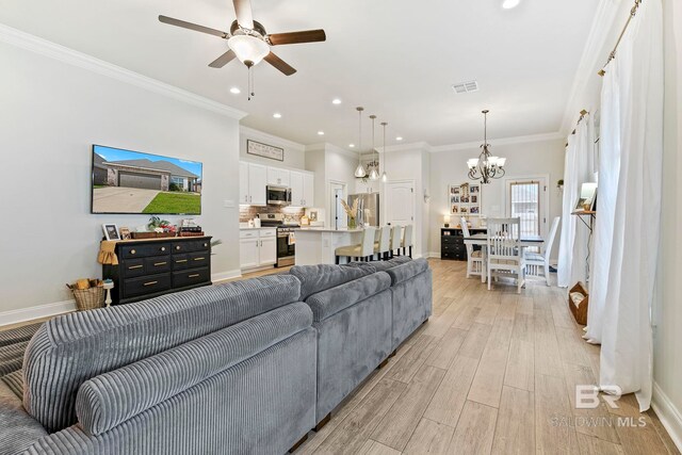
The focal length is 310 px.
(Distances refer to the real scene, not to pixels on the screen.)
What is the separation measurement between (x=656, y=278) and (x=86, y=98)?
18.6 ft

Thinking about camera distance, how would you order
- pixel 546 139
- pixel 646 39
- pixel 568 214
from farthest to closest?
pixel 546 139 → pixel 568 214 → pixel 646 39

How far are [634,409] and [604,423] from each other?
287 millimetres

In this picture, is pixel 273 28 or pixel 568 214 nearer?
pixel 273 28

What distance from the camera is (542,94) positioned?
4777 millimetres

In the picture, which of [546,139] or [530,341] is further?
[546,139]

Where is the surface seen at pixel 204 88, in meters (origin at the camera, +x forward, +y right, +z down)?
(4.57, -2.04, -2.06)

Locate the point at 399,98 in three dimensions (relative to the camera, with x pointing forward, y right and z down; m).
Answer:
(4.95, 0.94, -2.08)

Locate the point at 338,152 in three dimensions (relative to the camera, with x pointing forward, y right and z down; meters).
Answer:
(8.55, -0.07, -2.08)

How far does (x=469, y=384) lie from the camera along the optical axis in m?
2.10

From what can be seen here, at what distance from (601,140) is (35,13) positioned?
525 centimetres

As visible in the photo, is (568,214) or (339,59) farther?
(568,214)

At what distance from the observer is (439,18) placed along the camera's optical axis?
297cm

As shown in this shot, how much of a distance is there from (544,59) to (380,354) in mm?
3973

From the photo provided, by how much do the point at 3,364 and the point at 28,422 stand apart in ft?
2.29

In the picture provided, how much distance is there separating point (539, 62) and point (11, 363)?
526cm

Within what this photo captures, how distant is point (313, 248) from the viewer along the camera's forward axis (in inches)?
209

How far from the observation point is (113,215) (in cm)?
399

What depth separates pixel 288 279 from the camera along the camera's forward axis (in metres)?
1.51

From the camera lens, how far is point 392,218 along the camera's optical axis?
27.6ft

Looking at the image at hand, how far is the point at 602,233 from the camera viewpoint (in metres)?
2.54

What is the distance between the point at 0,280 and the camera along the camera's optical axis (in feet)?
10.3

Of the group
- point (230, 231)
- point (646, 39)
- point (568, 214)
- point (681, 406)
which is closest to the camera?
point (681, 406)
